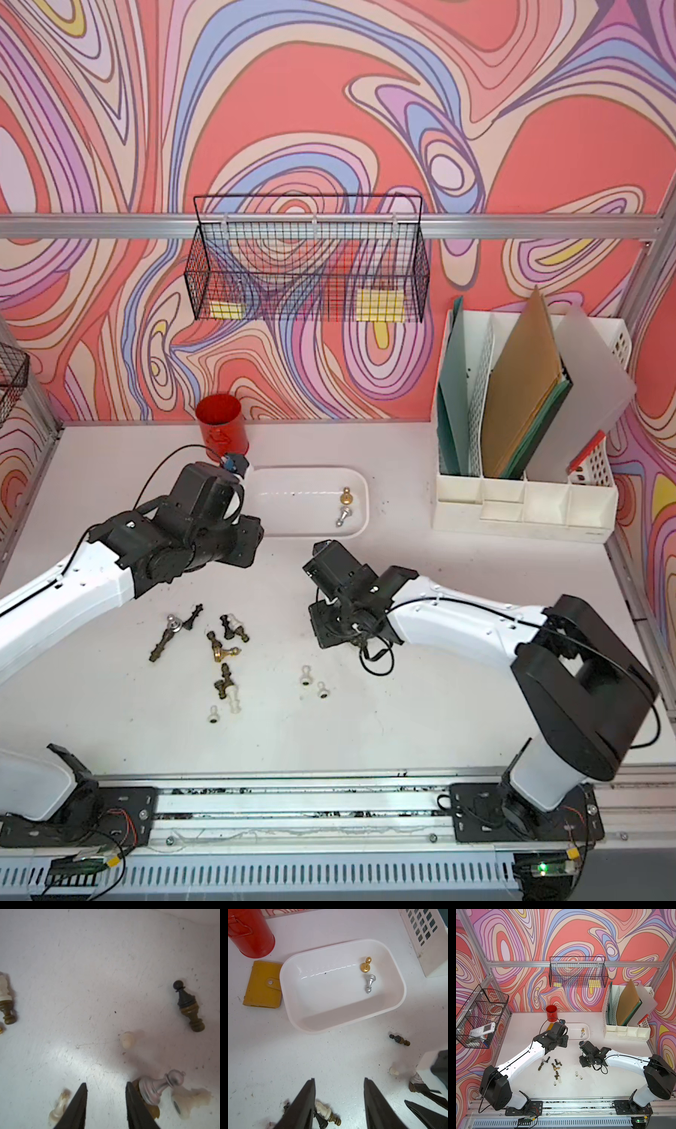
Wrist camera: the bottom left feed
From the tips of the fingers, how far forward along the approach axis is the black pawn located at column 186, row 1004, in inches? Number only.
1.9
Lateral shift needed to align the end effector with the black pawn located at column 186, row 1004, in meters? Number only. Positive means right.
0.075
